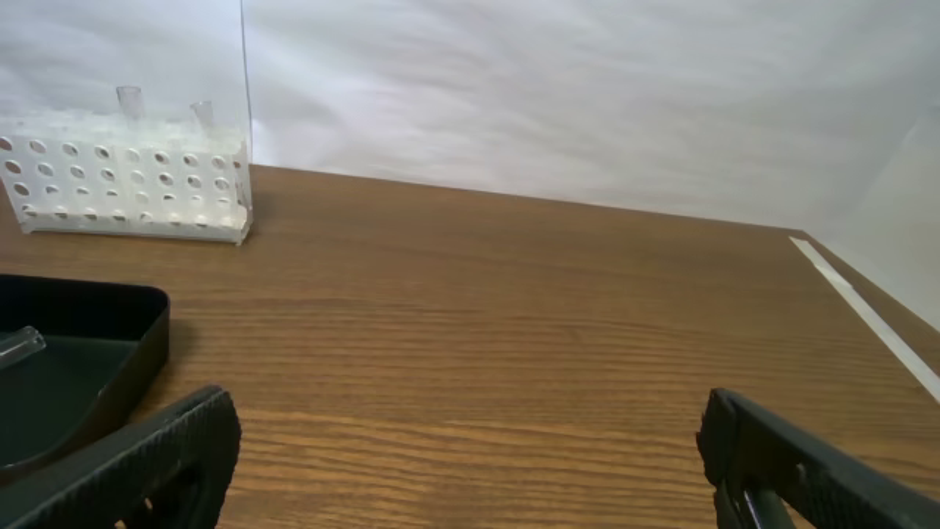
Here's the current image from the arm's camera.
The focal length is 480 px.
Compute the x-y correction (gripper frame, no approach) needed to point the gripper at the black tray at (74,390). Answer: 24.3cm left / 12.9cm down
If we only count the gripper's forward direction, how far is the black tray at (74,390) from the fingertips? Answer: roughly 14.3cm
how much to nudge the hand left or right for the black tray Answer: 24.3cm left
